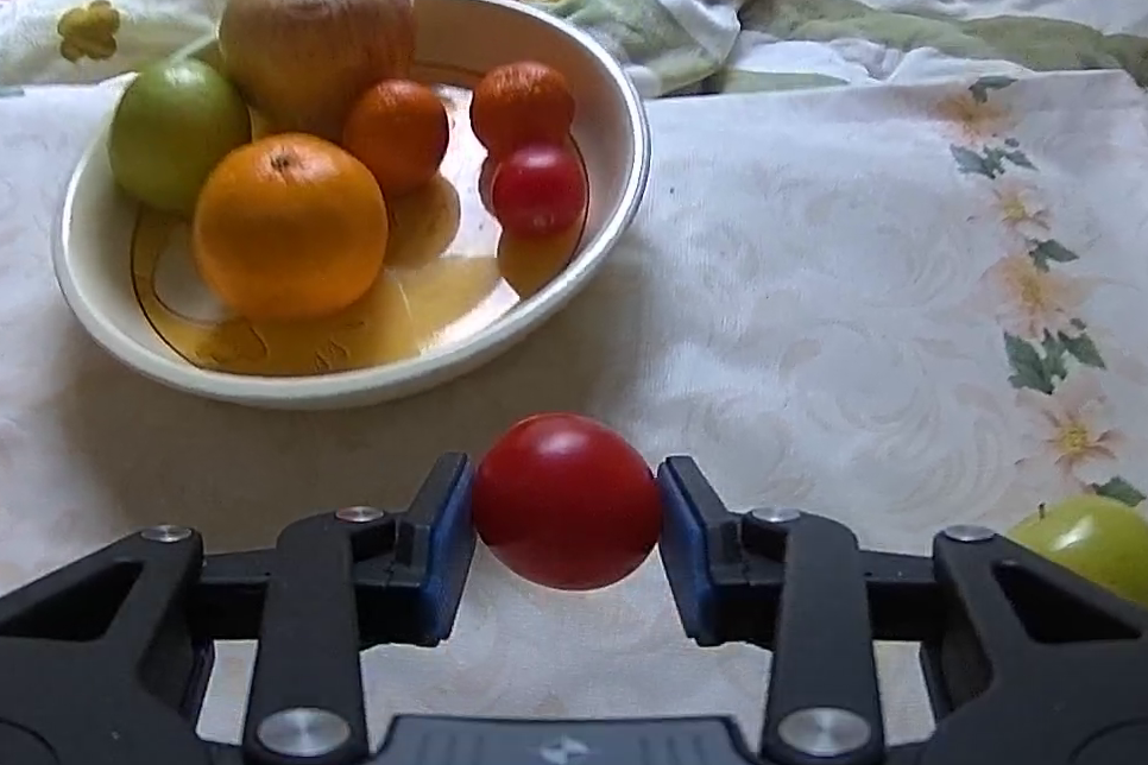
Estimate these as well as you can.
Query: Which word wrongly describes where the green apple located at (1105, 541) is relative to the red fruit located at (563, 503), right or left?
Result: Left.
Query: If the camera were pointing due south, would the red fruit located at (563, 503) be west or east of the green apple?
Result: East.
